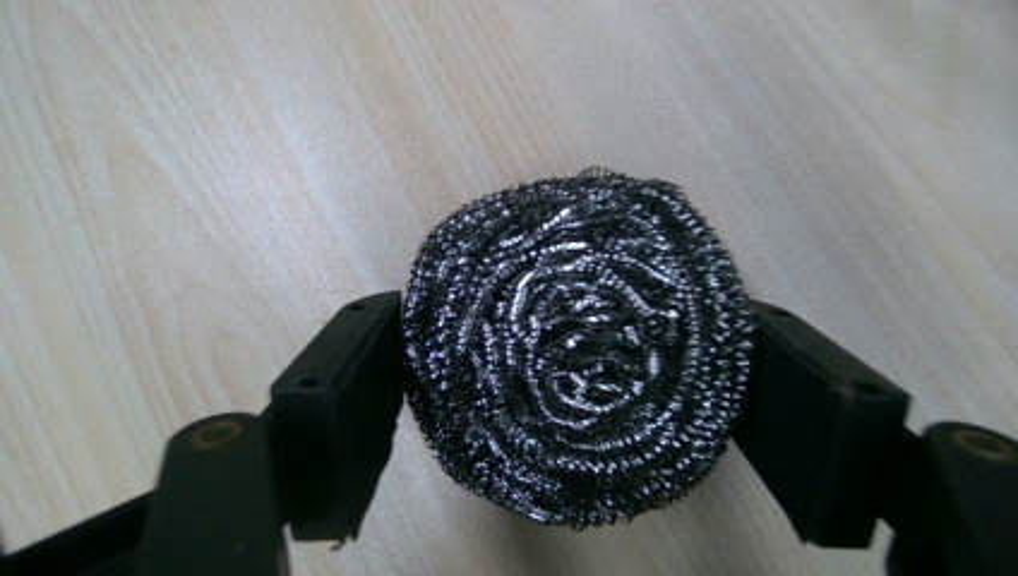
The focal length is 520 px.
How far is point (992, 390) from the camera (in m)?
0.108
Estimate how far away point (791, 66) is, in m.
0.113
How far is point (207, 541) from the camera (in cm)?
4.8
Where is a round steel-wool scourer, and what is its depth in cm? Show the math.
Position in the image: (577, 325)
Edge pixels: (542, 181), (613, 519)
Size in pixels = √((613 - 542)² + (519 - 181)²) = 345 px
Physical size ≈ 5.0 cm
Distance from the camera = focal length × physical size / size in pixels = 520 × 5.0 / 345 = 7.5 cm
